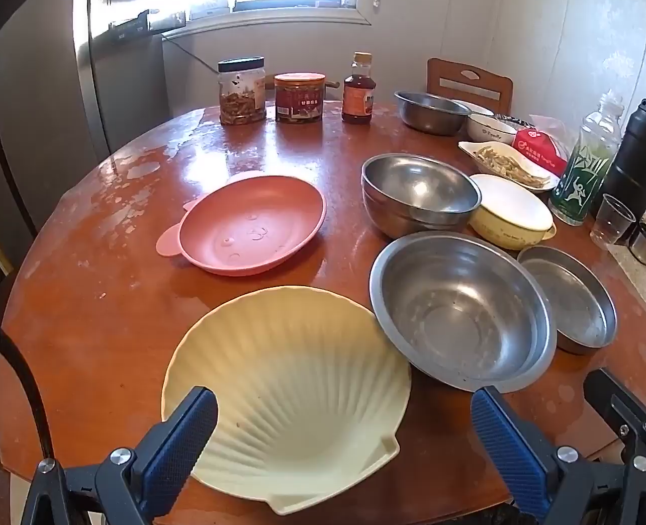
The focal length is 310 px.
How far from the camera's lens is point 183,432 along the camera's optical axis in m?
0.080

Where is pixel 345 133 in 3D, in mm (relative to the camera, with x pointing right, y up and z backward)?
(37, 242, -538)

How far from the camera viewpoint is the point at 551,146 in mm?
422

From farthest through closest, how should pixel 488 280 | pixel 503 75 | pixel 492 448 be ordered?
pixel 503 75 > pixel 488 280 > pixel 492 448

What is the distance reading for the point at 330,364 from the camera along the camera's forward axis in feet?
0.648

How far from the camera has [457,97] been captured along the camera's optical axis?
110.6 cm

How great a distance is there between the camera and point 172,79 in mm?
1132

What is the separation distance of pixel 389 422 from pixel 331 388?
4.7 cm

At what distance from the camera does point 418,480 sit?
144 mm

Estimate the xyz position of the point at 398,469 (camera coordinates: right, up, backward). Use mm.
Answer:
(44, -123, -151)

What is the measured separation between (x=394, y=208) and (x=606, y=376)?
0.659 feet

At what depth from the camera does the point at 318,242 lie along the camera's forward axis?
0.981 ft

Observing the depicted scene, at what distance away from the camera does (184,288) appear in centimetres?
25.1

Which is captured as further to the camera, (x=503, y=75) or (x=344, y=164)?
(x=503, y=75)

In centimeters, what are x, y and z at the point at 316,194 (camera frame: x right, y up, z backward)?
(-0.7, 7.0, -31.4)

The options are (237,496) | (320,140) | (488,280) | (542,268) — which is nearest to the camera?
(237,496)

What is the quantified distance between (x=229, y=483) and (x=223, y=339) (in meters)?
0.096

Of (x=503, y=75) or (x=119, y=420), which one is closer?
(x=119, y=420)

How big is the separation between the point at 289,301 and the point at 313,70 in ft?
4.476

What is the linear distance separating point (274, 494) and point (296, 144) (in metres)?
0.479

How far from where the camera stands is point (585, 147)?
0.975 feet

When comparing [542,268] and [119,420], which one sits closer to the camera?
[119,420]

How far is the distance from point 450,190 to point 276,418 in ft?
0.876
